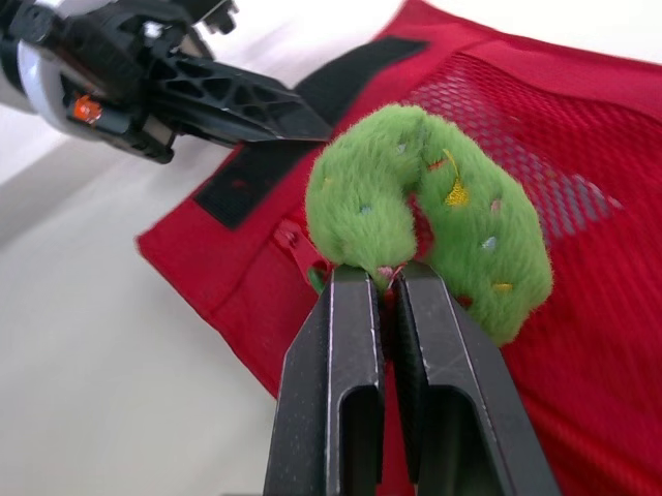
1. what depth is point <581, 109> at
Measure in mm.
145
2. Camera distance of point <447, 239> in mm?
96
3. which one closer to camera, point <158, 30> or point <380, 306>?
point <380, 306>
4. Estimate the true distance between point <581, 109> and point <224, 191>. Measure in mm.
138
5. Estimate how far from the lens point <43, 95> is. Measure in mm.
158
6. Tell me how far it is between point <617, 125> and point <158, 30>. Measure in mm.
182
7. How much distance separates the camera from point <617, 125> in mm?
136
